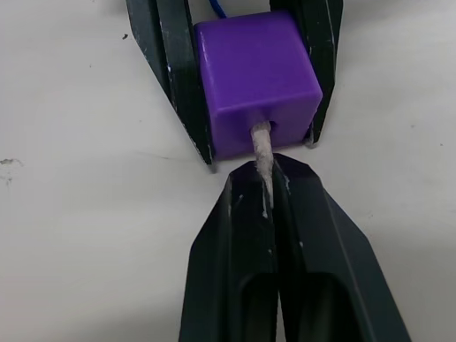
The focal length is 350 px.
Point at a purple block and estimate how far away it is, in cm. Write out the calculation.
Pixel: (255, 66)
Edge pixels: (249, 16), (272, 143)
Apparent size = √((272 − 249)² + (143 − 16)²) = 129 px
Physical size ≈ 3.8 cm
Distance = focal length × physical size / apparent size = 350 × 3.8 / 129 = 10.3 cm
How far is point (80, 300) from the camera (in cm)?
8.7
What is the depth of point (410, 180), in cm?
9.6
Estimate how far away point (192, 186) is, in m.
0.10
